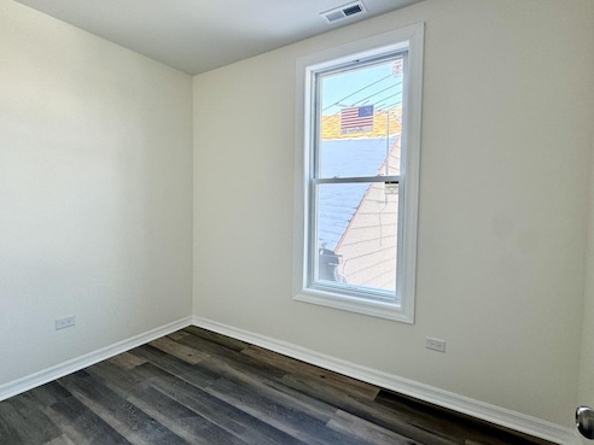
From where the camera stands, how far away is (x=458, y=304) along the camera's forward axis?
2.02 m

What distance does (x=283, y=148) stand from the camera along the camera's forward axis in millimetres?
2740

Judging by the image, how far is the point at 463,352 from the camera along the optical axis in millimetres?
2009

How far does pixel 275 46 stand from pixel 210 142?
45.0 inches

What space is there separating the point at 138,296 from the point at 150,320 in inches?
11.5

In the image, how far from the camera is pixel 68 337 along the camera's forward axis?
2.46 meters

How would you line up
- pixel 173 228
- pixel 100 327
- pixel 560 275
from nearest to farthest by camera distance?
pixel 560 275, pixel 100 327, pixel 173 228

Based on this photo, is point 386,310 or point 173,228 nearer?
point 386,310

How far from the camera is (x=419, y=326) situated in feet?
7.09

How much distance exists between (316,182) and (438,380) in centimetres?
173

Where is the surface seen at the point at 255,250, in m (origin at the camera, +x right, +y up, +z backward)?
(-0.40, -0.26, -2.97)

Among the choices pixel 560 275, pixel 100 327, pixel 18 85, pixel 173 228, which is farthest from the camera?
pixel 173 228

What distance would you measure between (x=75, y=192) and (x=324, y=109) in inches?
84.9

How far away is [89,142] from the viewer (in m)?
2.54

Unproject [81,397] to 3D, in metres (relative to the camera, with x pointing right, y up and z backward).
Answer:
(-1.48, -1.20, -2.14)

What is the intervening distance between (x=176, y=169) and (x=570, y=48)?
10.4 feet

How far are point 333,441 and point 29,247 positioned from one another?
2438mm

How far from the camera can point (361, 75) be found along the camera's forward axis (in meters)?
2.47

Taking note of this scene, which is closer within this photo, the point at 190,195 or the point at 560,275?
the point at 560,275

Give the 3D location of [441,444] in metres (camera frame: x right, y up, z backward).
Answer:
(0.81, -1.25, -1.75)

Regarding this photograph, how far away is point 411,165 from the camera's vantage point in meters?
2.14

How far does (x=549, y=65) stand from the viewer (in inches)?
66.8

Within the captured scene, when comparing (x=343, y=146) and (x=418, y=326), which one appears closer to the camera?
(x=418, y=326)
